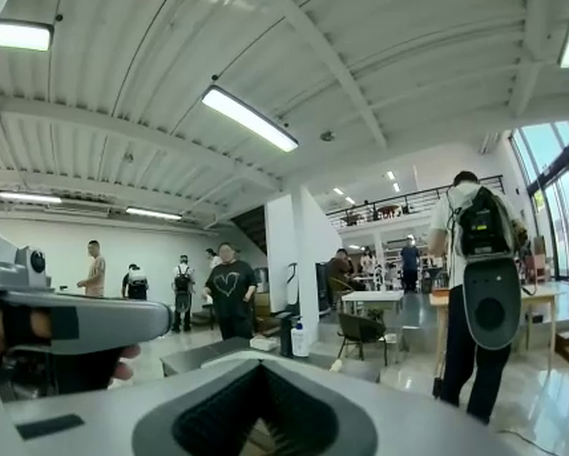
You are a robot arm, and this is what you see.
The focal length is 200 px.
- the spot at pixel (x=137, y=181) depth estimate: 267.2 centimeters
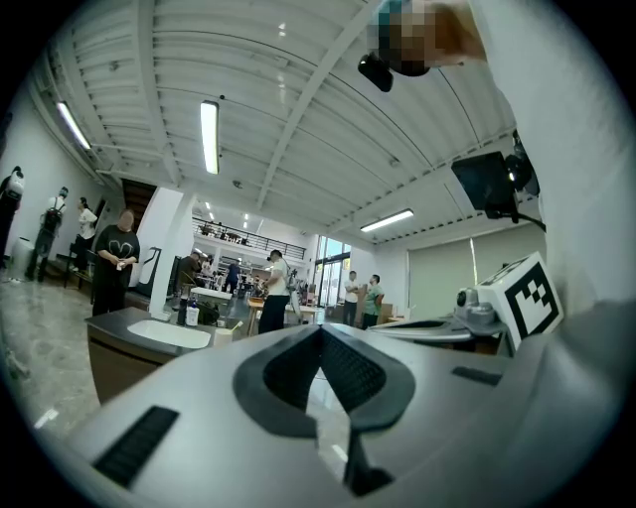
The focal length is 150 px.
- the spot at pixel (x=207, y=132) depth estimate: 106.3 centimeters
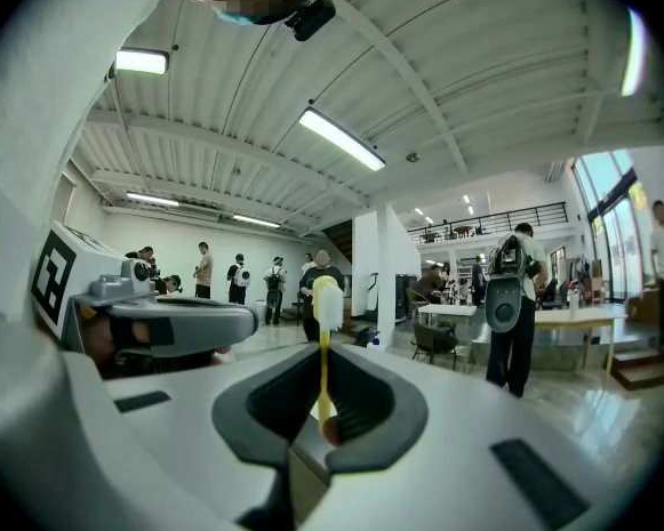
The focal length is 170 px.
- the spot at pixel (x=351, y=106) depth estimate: 113.4 centimeters
